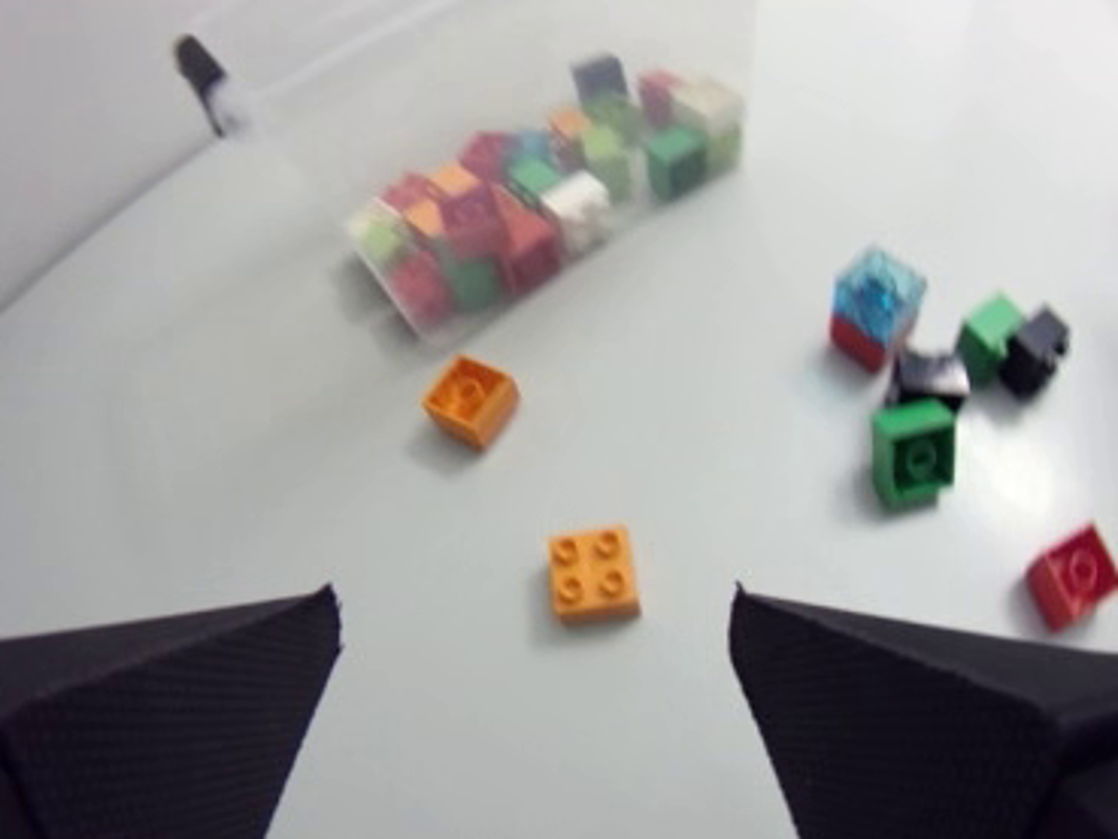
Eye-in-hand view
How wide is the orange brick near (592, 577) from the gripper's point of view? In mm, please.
32 millimetres.
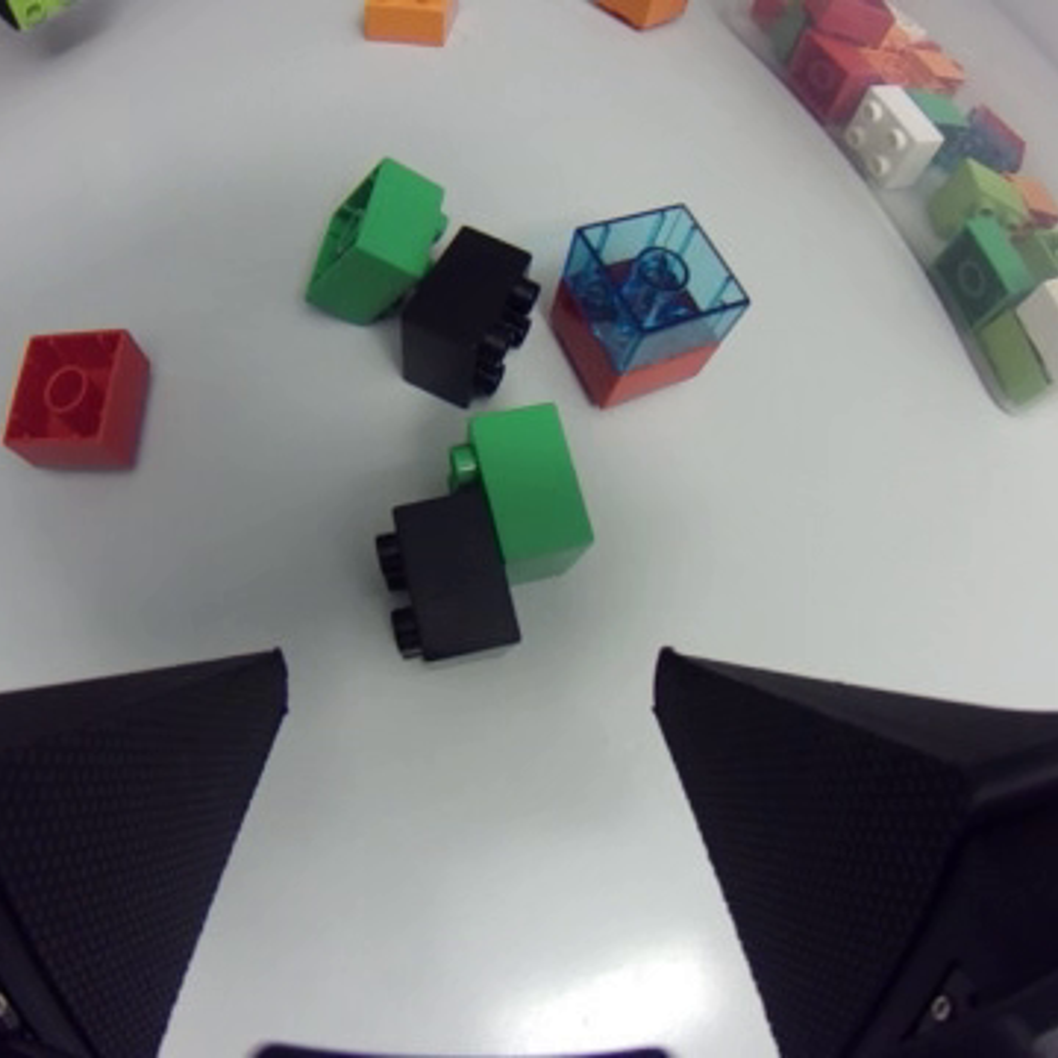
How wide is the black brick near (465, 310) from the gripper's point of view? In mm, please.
27 millimetres.
